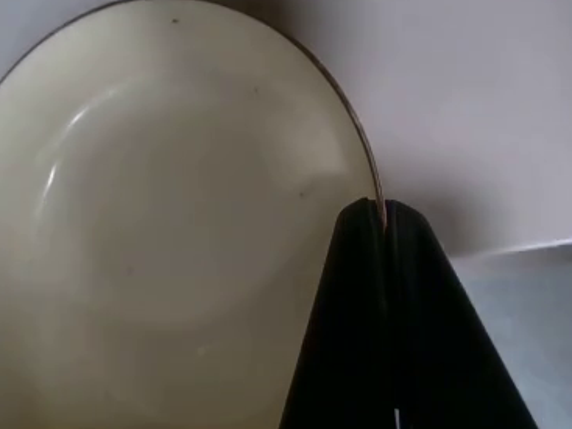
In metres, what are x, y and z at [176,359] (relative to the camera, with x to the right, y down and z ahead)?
(-0.038, 0.051, 0.182)

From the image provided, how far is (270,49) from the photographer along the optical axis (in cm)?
15.9

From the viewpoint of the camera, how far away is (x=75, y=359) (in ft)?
0.61

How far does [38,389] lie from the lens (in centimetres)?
17.8

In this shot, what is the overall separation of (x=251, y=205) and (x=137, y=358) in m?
0.07

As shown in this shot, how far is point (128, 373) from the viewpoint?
7.20 inches

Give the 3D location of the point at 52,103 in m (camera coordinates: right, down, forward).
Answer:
(-0.080, -0.038, 0.188)

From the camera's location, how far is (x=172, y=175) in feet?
0.61

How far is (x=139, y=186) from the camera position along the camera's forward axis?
190mm

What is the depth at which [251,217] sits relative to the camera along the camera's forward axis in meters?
0.18

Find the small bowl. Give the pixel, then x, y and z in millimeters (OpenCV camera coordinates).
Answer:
(142,248), at (-50, 12, 188)

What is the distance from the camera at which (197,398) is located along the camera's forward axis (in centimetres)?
17.4

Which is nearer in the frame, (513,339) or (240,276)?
(240,276)

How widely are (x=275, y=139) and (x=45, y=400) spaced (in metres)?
0.12

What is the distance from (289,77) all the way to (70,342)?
0.12 meters

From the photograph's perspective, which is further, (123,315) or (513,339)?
(513,339)

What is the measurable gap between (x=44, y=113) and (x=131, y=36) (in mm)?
43

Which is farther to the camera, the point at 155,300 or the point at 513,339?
the point at 513,339
